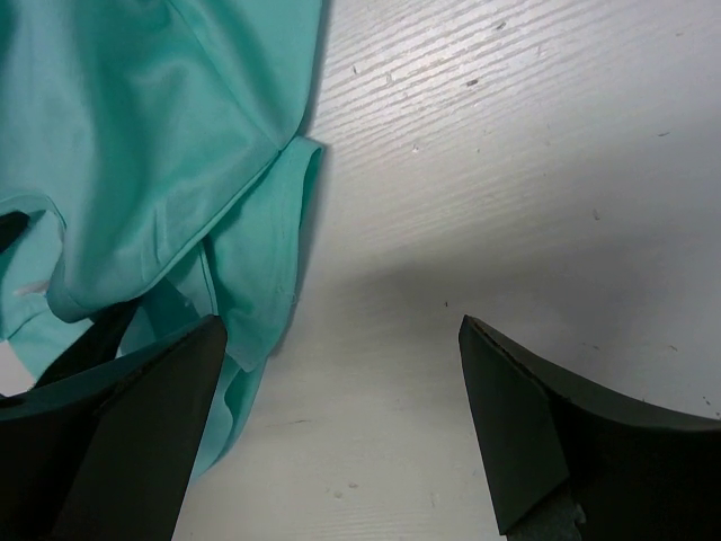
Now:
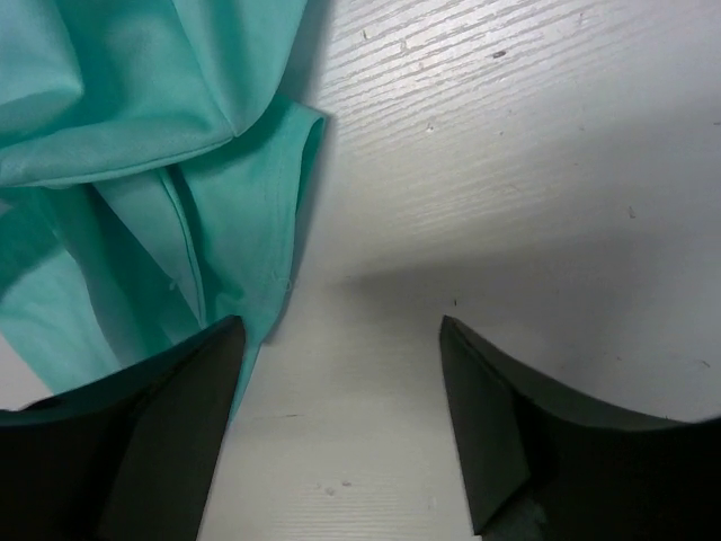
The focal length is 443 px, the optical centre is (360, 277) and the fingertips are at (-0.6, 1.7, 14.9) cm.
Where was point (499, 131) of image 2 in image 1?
[476, 148]
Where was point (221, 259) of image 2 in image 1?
[232, 277]
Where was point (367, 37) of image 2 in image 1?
[357, 72]
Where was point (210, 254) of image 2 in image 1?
[222, 273]
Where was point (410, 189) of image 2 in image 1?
[401, 203]
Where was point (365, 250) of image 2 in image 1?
[363, 261]
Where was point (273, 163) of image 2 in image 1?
[278, 187]
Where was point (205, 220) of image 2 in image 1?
[216, 242]
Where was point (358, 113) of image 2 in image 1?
[352, 138]
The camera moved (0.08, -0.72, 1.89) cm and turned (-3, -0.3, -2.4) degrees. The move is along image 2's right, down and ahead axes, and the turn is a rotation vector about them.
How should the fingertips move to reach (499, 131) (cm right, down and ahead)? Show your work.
In image 1: (476, 148)
Lens distortion: small
Without the rotation = (476, 148) rotated by (3, 0.3, 2.4) degrees = (486, 127)
Disparity in x = 486 - 499 = -13 px
Pixels from centre = 486 - 360 = 126 px
Depth = (focal length * move right - pixels from centre * move ahead) / disparity = (443 * 0.08 - 126 * 1.89) / (-13) = (35.44 - 238.14) / (-13) = -202.7 / (-13) = 15.6 cm
Right of the camera = (x - centre x) * depth / focal length = (499 - 360) * 15.6 / 443 = 4.9 cm
Down from the camera = (y - centre y) * depth / focal length = (131 - 277) * 15.6 / 443 = -5.1 cm
Offset = (right, down, depth) - fingertips = (4.9, -5.1, 15.6) - (-0.6, 1.7, 14.9) = (5.5, -6.8, 0.7) cm
If I closed now, would that point be between the fingertips? no
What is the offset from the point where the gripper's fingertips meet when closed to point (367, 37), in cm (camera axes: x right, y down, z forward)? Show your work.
In image 1: (357, 72)
Lens distortion: small
Without the rotation = (357, 72) rotated by (3, 0.3, 2.4) degrees = (369, 43)
Disparity in y = 43 - 37 = 6 px, too small to triangulate
Depth: about 16.7 cm
Right of the camera = (x - centre x) * depth / focal length = (367 - 360) * 16.7 / 443 = 0.3 cm
Down from the camera = (y - centre y) * depth / focal length = (37 - 277) * 16.7 / 443 = -9.0 cm
Offset = (right, down, depth) - fingertips = (0.3, -9.0, 16.7) - (-0.6, 1.7, 14.9) = (0.9, -10.7, 1.8) cm
If I closed now, would that point be between the fingertips? no
